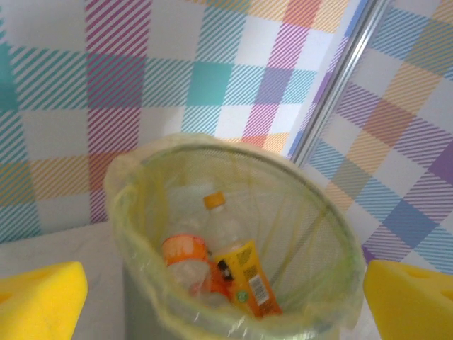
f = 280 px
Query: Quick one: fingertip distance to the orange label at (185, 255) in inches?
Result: 10.4
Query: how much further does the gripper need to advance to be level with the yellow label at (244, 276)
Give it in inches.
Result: 7.8
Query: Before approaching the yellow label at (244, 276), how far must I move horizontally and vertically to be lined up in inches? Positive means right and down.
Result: +1.1, +8.3
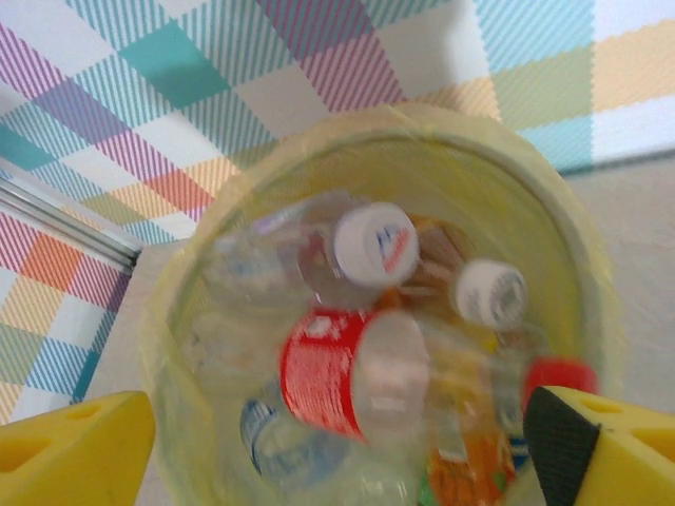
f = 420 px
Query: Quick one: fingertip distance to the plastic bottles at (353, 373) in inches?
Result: 3.2
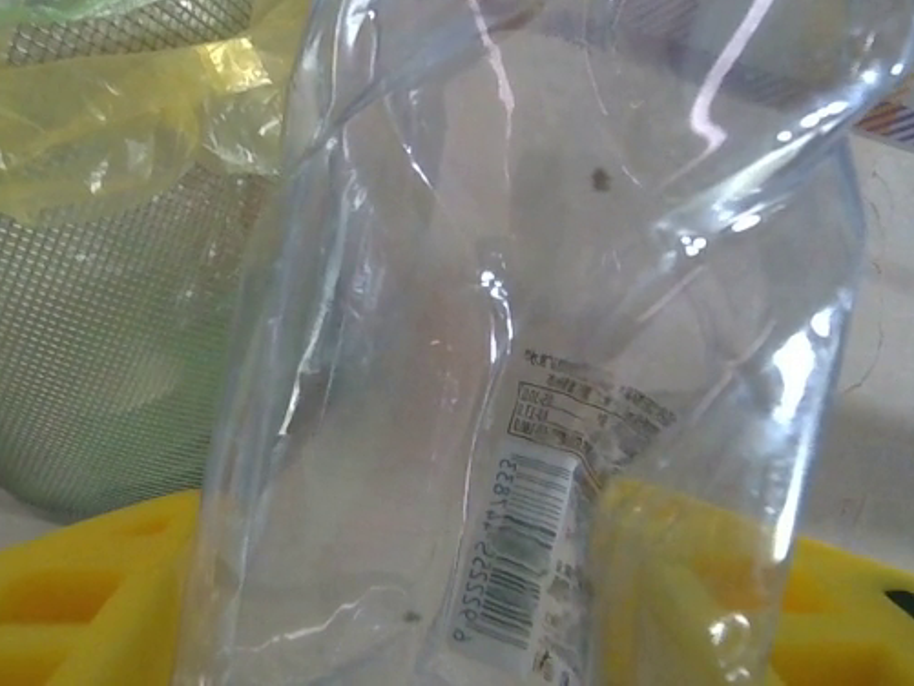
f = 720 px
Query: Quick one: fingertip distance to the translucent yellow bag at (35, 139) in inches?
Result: 5.3
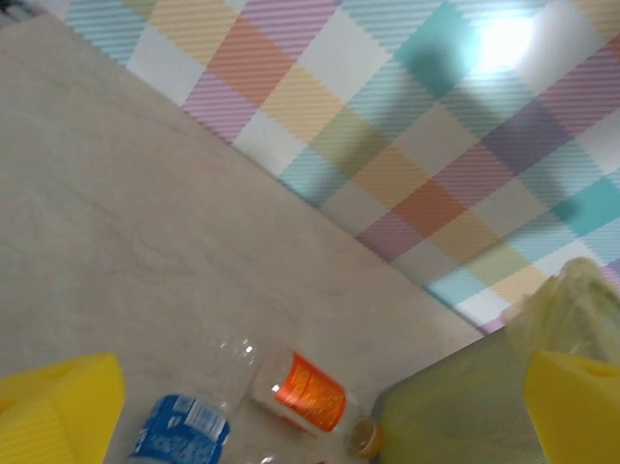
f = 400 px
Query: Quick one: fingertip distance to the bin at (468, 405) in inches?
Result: 13.8
